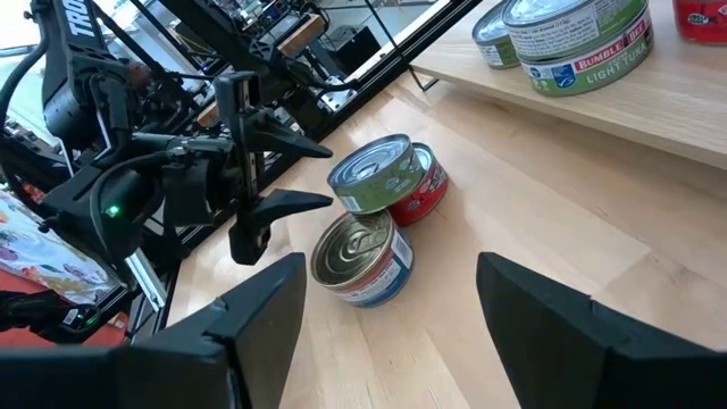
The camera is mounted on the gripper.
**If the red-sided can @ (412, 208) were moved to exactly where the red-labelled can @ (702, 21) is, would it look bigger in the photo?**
Yes.

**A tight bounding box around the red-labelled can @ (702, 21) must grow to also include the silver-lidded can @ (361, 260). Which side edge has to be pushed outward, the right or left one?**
Left.

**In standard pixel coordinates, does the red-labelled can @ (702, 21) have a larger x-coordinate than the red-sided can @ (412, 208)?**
Yes.

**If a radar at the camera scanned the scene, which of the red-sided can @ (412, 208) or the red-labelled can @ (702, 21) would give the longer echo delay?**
The red-sided can.

